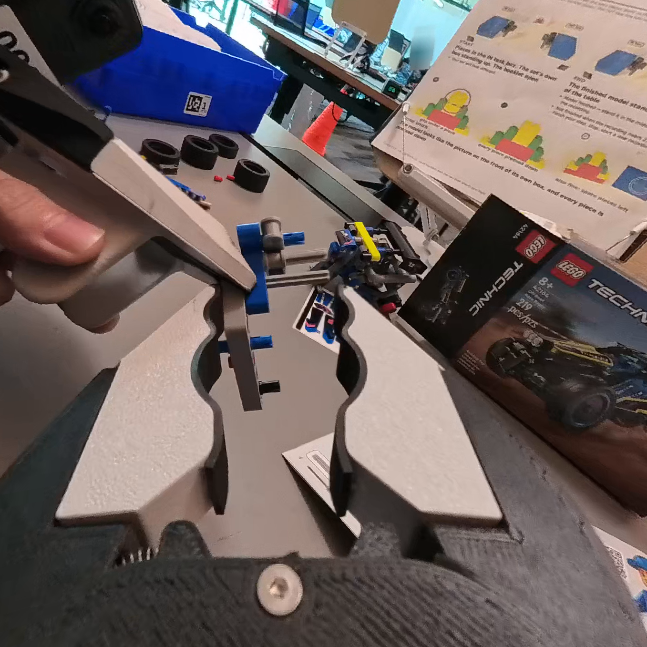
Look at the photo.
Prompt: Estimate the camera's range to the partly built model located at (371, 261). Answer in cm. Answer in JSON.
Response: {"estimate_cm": 34.7}

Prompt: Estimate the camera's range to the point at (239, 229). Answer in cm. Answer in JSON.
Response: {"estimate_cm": 13.3}

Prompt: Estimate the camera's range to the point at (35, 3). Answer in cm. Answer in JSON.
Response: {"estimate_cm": 14.9}

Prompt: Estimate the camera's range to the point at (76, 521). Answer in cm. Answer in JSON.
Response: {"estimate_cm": 5.7}

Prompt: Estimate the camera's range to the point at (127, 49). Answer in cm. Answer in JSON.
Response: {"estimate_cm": 18.6}

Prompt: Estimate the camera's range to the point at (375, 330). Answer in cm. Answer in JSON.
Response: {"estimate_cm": 10.9}

